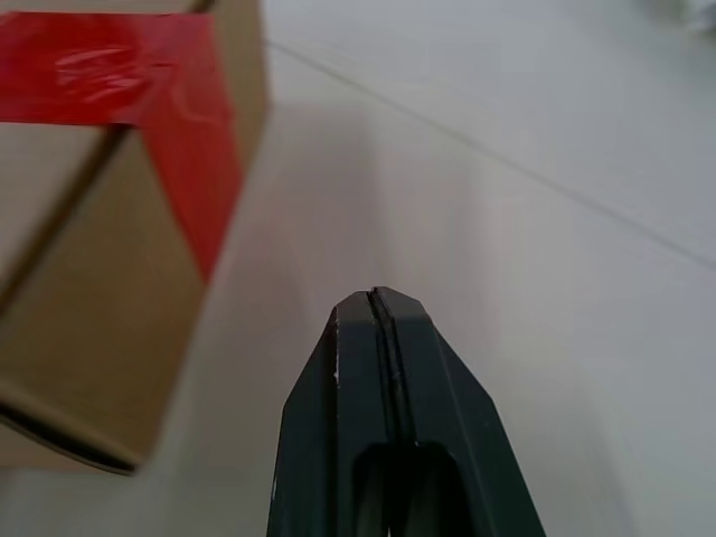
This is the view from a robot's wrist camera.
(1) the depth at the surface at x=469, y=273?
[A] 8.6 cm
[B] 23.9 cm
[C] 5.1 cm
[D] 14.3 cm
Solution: D
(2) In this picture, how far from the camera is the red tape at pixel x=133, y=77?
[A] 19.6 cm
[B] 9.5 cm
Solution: B
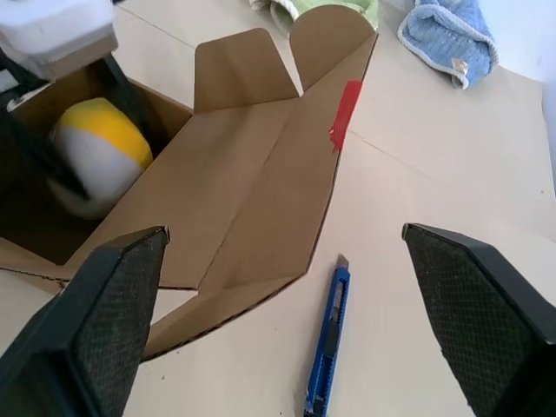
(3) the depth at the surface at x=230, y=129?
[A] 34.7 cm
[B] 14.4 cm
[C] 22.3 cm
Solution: C
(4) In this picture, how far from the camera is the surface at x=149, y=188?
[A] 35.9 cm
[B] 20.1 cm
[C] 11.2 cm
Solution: B
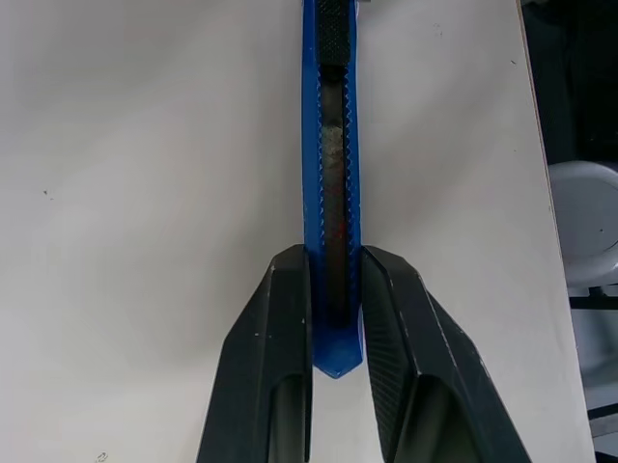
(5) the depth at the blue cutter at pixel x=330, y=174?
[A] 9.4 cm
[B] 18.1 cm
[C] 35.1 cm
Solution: A
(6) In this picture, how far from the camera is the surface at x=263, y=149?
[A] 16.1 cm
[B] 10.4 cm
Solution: B
